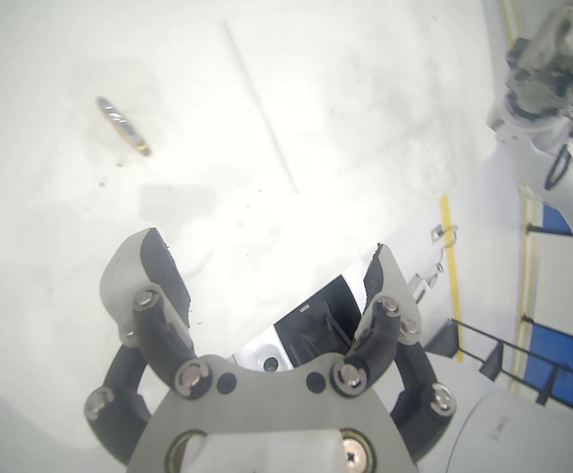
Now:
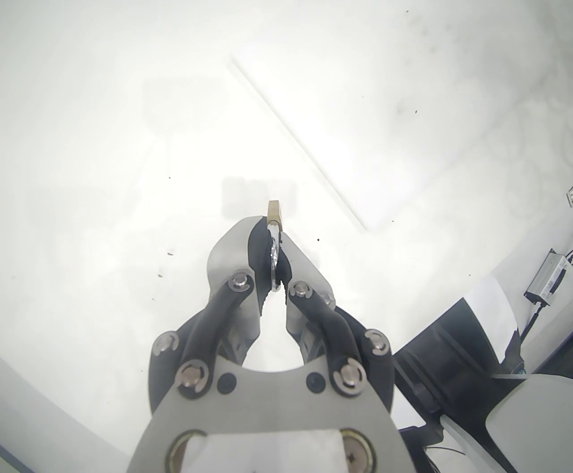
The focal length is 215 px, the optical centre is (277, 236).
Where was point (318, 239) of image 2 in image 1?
[262, 192]
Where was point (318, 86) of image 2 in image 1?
[282, 74]
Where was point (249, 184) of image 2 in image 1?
[215, 129]
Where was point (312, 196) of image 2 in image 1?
[263, 156]
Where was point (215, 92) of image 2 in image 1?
[202, 45]
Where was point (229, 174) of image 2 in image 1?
[199, 115]
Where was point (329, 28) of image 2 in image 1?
[297, 37]
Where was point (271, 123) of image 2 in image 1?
[243, 87]
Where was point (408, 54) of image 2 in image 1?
[344, 77]
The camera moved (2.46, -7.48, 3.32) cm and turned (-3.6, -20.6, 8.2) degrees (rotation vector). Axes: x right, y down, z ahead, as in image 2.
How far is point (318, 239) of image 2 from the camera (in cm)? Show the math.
In image 1: (262, 192)
Lens distortion: small
With the camera's turn undone = (262, 192) rotated by (3.6, 20.6, -8.2) degrees = (334, 173)
Parallax in y = 173 - 239 = -66 px
Pixels from centre = 173 - 236 = -63 px
Depth = (focal length · move down - pixels from centre · move ahead) / parallax = (215 · (-7.48) - (-63) · 3.32) / (-66) = (-1608.2 - (-209.16)) / (-66) = -1399.04 / (-66) = 21.2 cm
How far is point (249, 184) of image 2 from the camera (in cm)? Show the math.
In image 1: (215, 129)
Lens distortion: small
With the camera's turn undone = (215, 129) rotated by (3.6, 20.6, -8.2) degrees = (278, 122)
Parallax in y = 122 - 184 = -62 px
Pixels from centre = 122 - 236 = -114 px
Depth = (focal length · move down - pixels from centre · move ahead) / parallax = (215 · (-7.48) - (-114) · 3.32) / (-62) = (-1608.2 - (-378.48)) / (-62) = -1229.72 / (-62) = 19.8 cm
